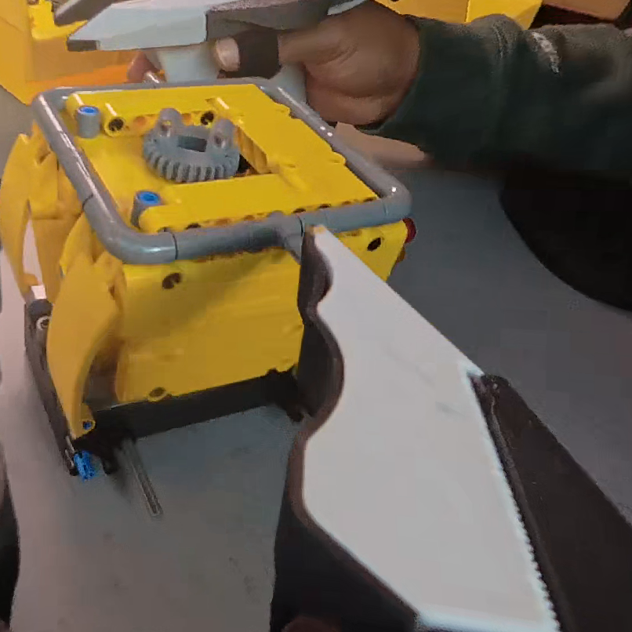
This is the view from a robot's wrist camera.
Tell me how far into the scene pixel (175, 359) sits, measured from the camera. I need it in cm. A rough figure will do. 18 centimeters.
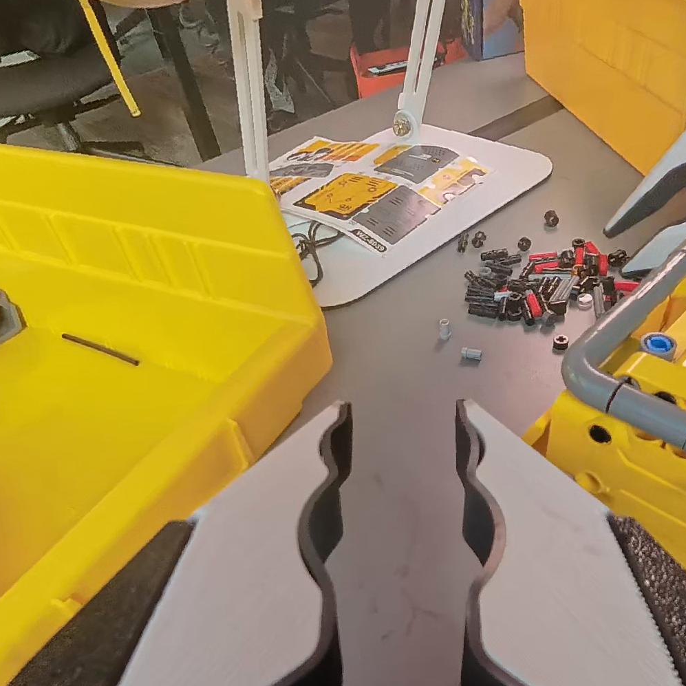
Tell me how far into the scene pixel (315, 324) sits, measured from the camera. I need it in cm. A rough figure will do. 24 centimeters.
